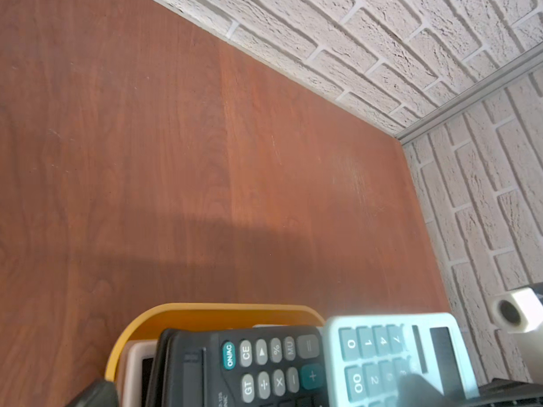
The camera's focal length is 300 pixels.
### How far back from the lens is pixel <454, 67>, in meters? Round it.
0.71 m

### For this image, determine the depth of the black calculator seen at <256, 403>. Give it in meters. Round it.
0.20 m

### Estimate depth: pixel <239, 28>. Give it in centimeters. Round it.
56 cm

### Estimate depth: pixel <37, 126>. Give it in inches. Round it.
11 in

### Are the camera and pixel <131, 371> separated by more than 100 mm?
yes

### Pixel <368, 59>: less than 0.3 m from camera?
no

